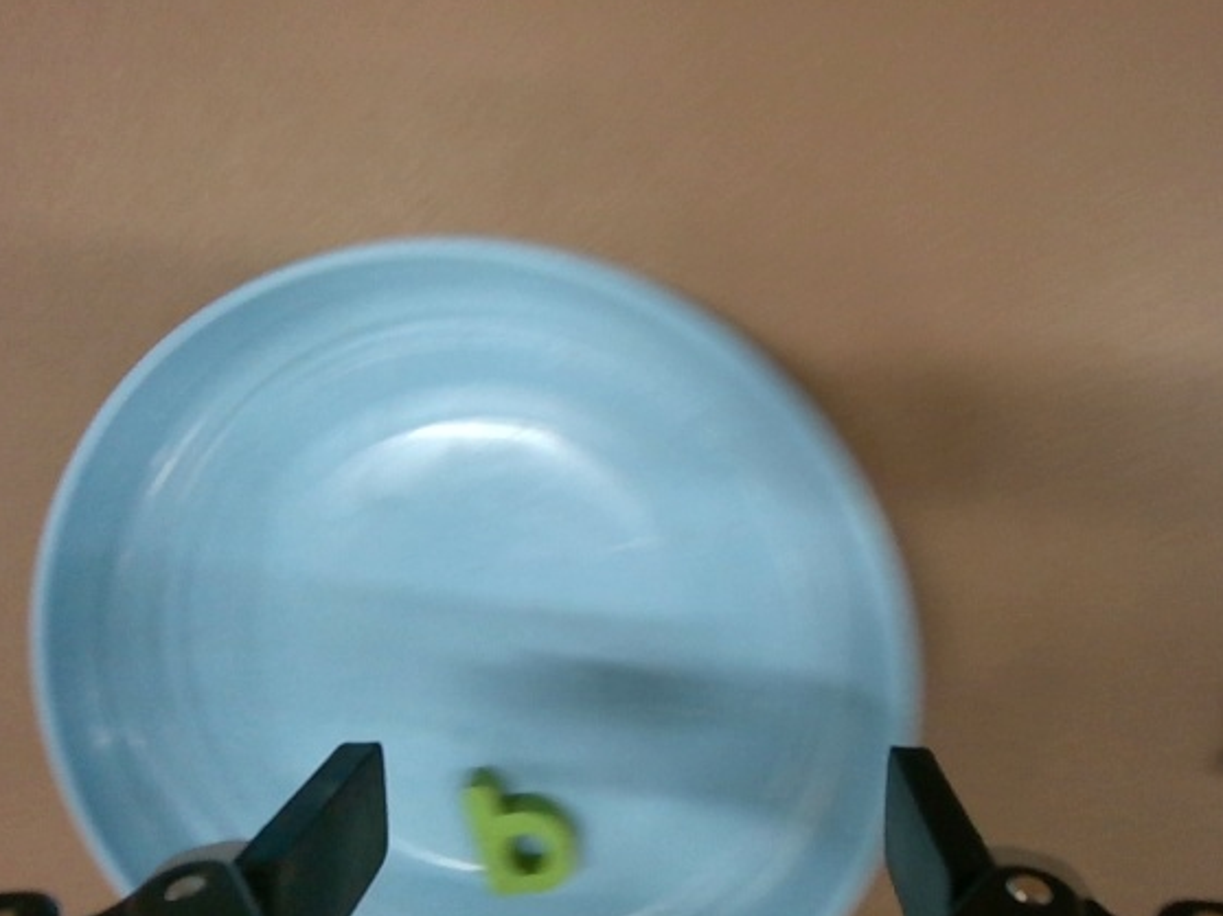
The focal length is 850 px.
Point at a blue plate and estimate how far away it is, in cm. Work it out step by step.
Position in the image: (244, 509)
Endpoints: (33, 615), (910, 615)
Size in pixels = 910 - 33 = 877 px
Actual size ≈ 19.5 cm
Distance = focal length · actual size / size in pixels = 850 · 19.5 / 877 = 18.9 cm
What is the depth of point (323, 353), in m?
0.195
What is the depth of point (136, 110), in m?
0.198
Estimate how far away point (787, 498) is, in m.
0.190
